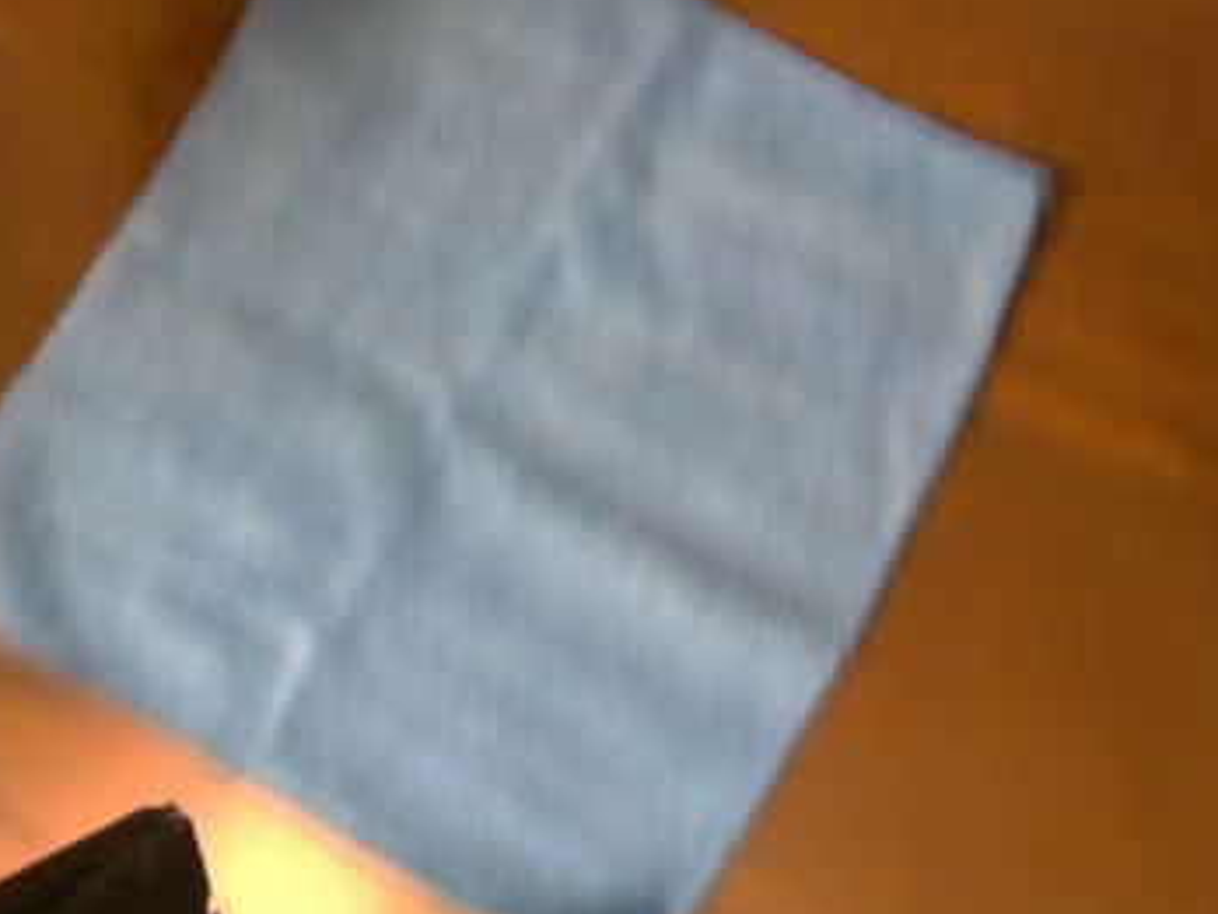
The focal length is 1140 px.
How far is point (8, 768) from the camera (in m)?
0.38
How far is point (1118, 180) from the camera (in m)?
0.39
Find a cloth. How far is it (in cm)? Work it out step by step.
Pixel: (435, 488)
Edge pixels: (273, 781), (716, 15)
Size in the image = √((716 − 273)² + (781 − 15)²) = 885 px
Physical size ≈ 30.2 cm
Distance from the camera = focal length × physical size ÷ size in the image = 1140 × 30.2 ÷ 885 = 38.9 cm
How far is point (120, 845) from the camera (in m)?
0.08
